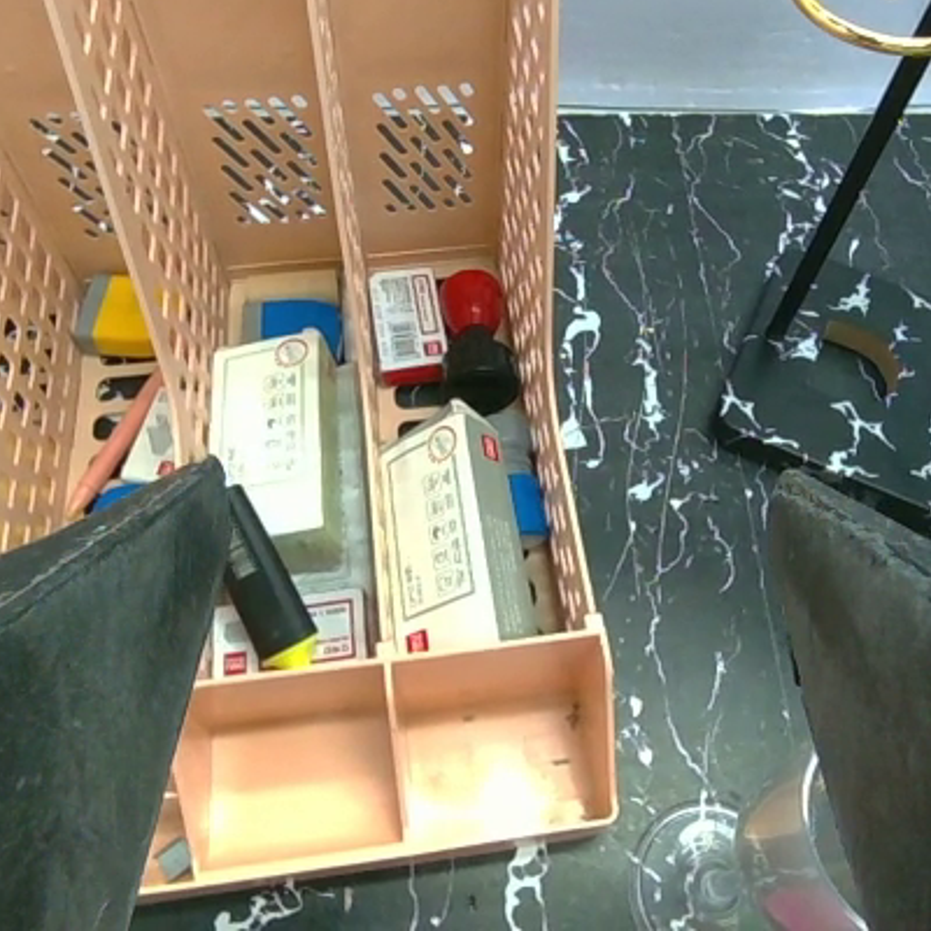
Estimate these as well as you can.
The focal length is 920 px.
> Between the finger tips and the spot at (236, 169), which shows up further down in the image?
The finger tips
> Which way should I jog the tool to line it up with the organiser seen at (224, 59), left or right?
Left
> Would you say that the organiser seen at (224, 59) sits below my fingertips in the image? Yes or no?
No
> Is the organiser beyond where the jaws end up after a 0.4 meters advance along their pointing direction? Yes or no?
No
